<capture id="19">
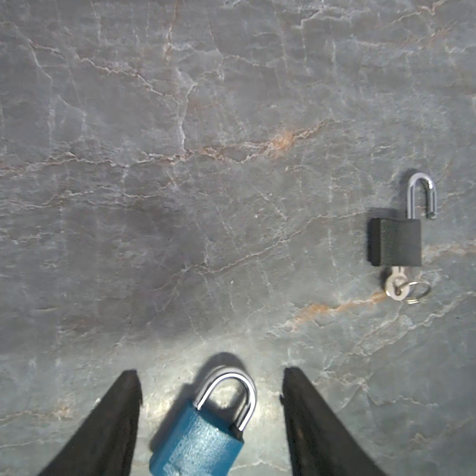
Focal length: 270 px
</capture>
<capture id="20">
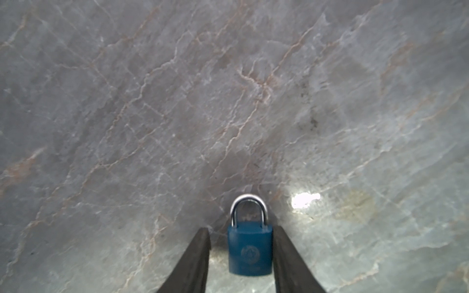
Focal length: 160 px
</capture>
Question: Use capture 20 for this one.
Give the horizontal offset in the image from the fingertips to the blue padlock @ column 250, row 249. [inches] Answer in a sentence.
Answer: It's 0.3 inches right.

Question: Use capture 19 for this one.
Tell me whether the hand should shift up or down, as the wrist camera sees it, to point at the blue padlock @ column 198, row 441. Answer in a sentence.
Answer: Head down to aim at the blue padlock @ column 198, row 441.

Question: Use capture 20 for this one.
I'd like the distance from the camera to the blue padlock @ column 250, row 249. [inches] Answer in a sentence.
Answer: The blue padlock @ column 250, row 249 sits about 3.4 inches away.

